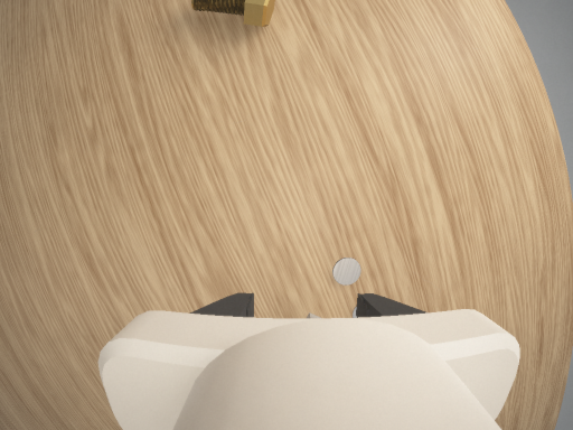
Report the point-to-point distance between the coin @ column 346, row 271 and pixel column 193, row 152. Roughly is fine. 14 cm.
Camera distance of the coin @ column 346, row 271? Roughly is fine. 21 cm.
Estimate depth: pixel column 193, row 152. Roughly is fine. 20 cm.
